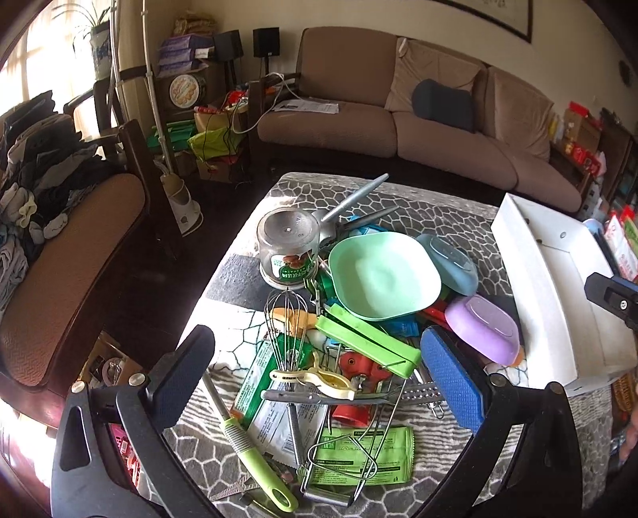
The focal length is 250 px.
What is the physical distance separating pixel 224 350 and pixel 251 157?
1025mm

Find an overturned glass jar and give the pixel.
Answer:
[289, 247]

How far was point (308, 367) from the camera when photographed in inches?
10.24

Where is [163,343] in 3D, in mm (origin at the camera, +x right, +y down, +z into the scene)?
(-502, 282, 654)

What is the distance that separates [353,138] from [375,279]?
80.0 centimetres

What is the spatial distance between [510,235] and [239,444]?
0.549 metres

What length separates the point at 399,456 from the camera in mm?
189

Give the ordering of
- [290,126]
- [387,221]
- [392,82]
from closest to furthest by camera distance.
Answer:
[387,221], [290,126], [392,82]

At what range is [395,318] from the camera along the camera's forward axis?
0.917 feet

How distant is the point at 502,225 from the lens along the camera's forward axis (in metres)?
0.414

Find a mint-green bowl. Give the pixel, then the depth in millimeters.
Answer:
(383, 275), 314 millimeters

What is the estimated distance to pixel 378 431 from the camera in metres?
0.213

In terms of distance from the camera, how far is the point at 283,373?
22.6cm

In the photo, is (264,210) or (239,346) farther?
(264,210)

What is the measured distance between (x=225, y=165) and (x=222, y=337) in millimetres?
1134

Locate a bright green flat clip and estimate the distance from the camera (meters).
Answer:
(367,347), 0.233 meters

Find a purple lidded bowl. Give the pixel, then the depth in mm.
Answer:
[485, 329], 232 mm

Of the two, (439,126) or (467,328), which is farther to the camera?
(439,126)

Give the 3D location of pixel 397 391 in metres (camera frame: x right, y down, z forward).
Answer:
(0.081, 0.135, 0.212)

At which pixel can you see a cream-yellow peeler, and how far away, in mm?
[315,379], 224 mm

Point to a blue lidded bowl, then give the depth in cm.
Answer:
(451, 259), 31.8 cm

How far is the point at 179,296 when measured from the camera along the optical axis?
0.786m

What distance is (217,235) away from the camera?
3.300 feet
